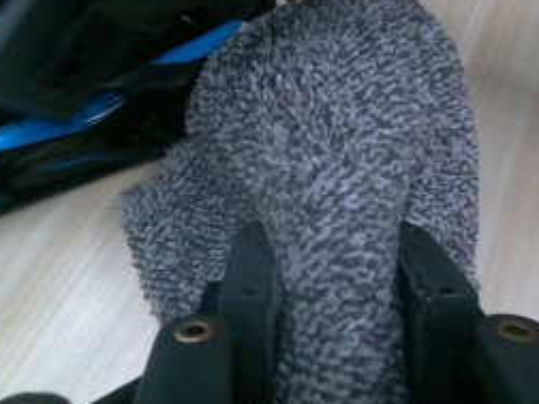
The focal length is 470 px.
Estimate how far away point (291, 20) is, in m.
0.098
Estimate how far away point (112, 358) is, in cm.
12.2
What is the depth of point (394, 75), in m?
0.093
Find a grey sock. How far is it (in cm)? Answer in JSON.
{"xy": [343, 142], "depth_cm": 8.7}
